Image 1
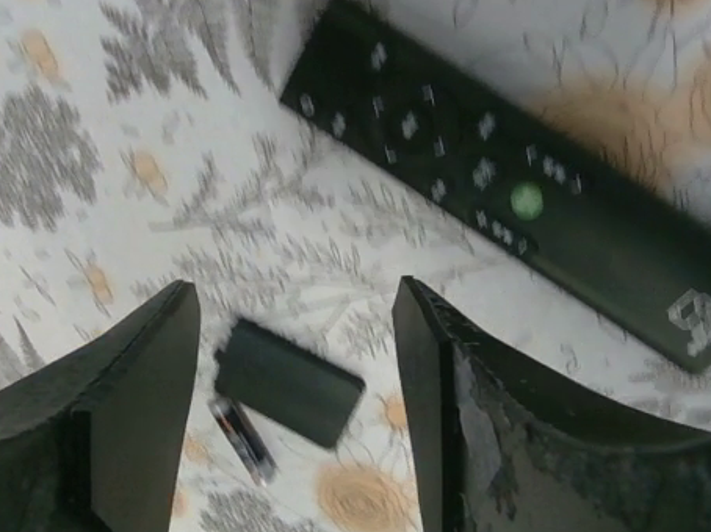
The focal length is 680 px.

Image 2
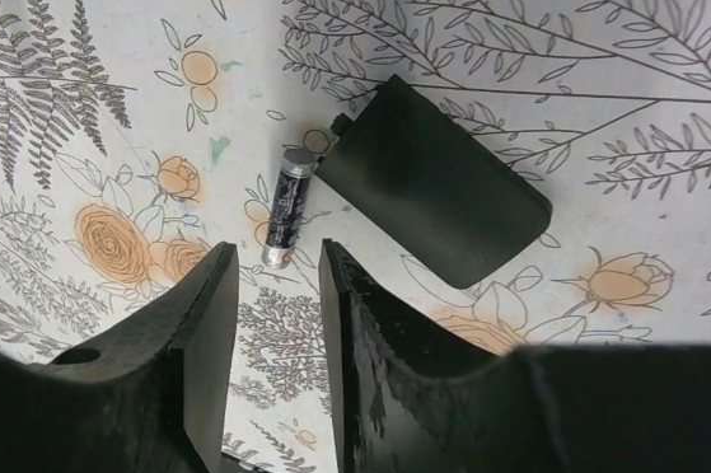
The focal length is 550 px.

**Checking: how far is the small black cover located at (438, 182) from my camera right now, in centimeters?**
14.7

